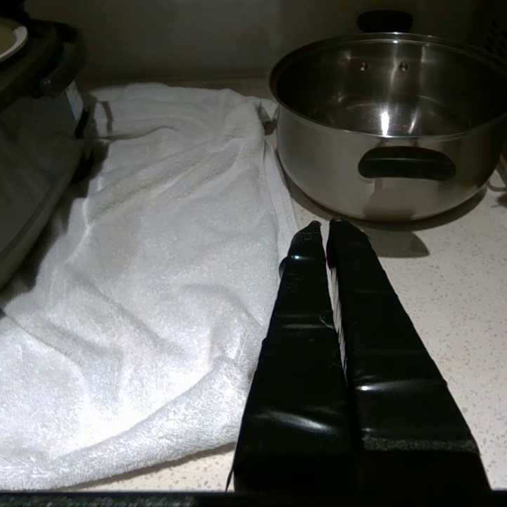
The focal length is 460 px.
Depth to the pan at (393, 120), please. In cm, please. approx. 56.2 cm
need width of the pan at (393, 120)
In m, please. approx. 0.212 m
